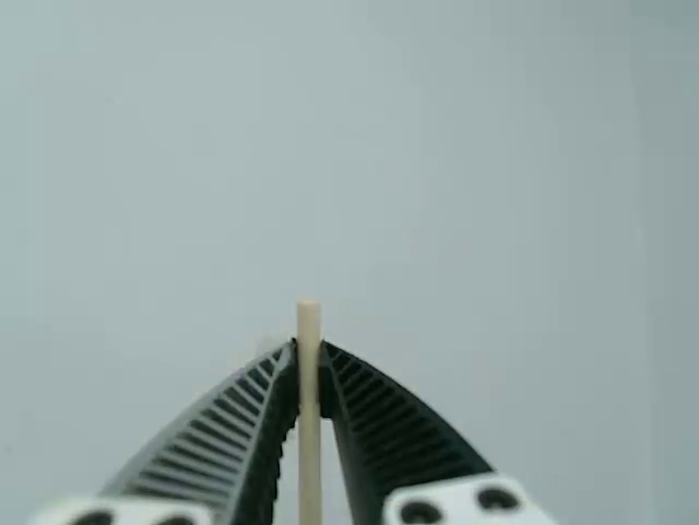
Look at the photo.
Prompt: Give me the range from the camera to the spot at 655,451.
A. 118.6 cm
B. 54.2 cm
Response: B. 54.2 cm

